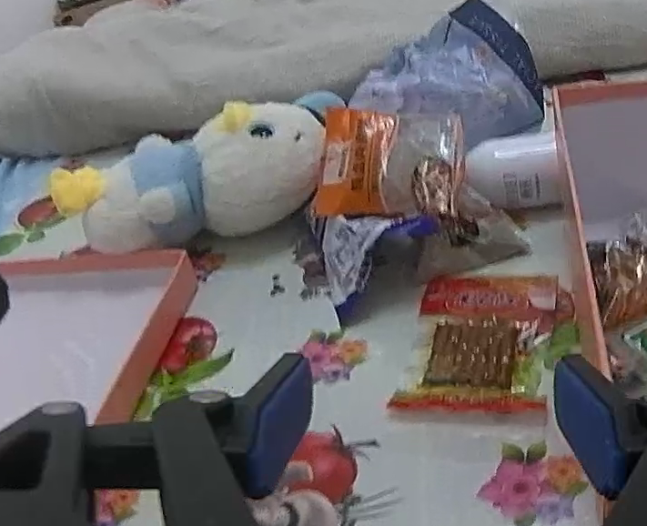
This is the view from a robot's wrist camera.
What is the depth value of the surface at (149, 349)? 0.474 meters
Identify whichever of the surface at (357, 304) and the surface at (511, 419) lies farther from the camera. The surface at (357, 304)
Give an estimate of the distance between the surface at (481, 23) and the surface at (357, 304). 0.283 meters
